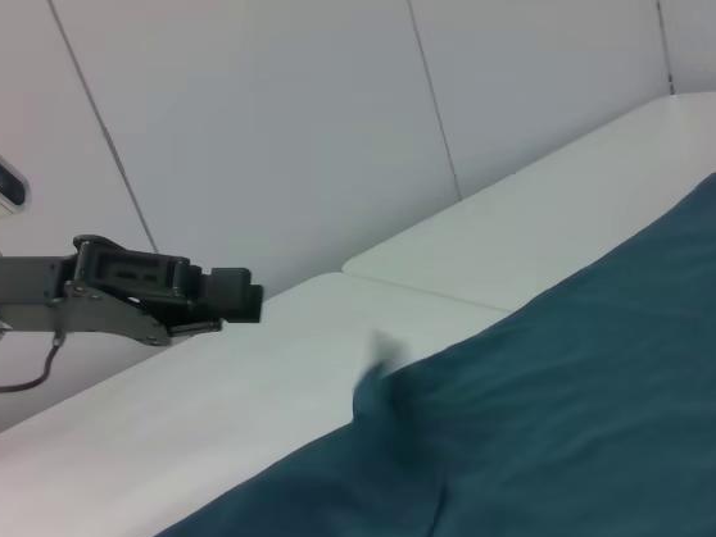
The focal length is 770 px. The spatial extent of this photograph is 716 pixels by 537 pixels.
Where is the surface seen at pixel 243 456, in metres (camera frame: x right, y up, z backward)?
(-0.080, -0.131, -0.540)

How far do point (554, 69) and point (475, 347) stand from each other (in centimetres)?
62.5

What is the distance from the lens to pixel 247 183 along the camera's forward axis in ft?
2.829

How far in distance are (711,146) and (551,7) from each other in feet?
1.035

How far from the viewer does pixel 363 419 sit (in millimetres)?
505

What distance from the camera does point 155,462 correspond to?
1.875 feet

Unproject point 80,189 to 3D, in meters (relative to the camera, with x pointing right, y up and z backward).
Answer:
(-0.273, 0.078, -0.772)

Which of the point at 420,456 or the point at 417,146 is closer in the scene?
the point at 420,456

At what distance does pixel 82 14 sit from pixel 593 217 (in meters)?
0.530

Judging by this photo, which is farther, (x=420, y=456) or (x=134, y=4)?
(x=134, y=4)

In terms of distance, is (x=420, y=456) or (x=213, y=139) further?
(x=213, y=139)

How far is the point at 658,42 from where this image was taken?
1.145 m

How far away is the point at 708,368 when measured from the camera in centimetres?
46.0

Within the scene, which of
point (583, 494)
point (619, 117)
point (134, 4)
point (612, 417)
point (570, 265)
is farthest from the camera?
point (619, 117)

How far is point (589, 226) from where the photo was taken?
74.9 cm

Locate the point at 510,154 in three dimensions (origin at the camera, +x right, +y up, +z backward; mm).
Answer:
(205, 154, -1052)

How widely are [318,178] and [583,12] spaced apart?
46.3cm

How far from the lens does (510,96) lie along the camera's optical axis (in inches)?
40.85

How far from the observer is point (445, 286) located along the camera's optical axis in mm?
723

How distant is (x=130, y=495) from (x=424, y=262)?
386 mm

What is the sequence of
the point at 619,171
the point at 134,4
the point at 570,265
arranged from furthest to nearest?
the point at 619,171 → the point at 134,4 → the point at 570,265

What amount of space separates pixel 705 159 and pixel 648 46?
14.92 inches

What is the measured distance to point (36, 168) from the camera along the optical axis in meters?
0.749
